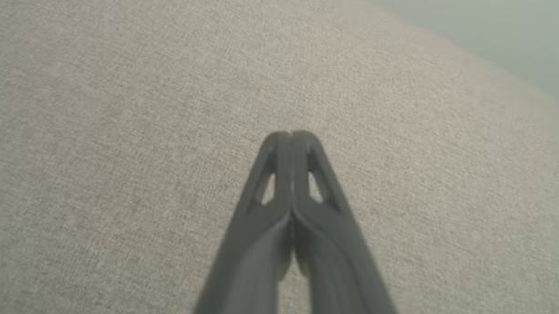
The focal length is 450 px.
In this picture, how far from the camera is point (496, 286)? 262 mm.
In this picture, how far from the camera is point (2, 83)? 213 mm.
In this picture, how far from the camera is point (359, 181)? 267 mm.
